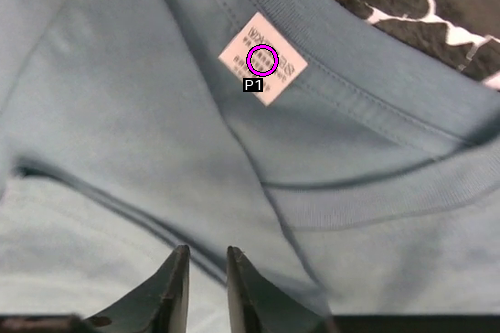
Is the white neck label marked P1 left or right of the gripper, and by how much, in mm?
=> right by 20 millimeters
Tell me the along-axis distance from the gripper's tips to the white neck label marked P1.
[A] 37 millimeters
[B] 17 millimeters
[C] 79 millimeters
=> [A]
